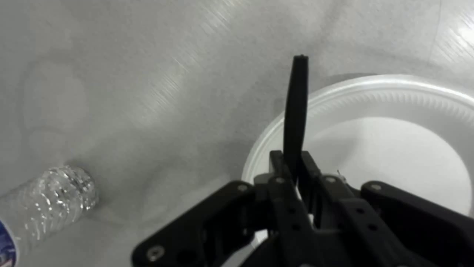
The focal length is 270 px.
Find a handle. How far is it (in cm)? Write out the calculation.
Position in the image: (295, 107)
Endpoints: (284, 117), (306, 119)
Apparent size = sqrt((306 - 284)**2 + (119 - 117)**2) = 22 px
Real size ~ 1.1 cm
Depth = focal length * real size / apparent size = 270 * 1.1 / 22 = 13.5 cm
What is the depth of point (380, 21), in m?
0.21
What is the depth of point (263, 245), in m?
0.09
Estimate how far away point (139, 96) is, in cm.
27.3
